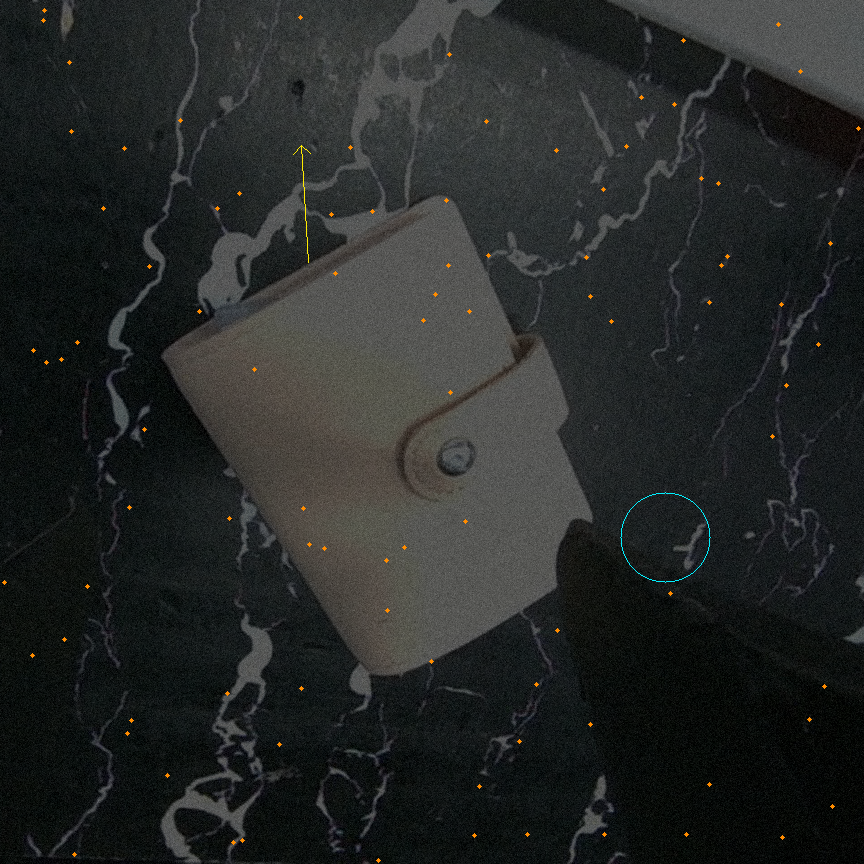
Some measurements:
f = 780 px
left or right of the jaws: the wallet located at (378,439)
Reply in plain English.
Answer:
In the photo, the wallet located at (378,439) is found to the right of the gripper.
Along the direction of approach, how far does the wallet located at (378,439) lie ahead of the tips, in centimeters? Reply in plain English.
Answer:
The fingertips would draw level with the wallet located at (378,439) after a forward move of 3.5 cm.
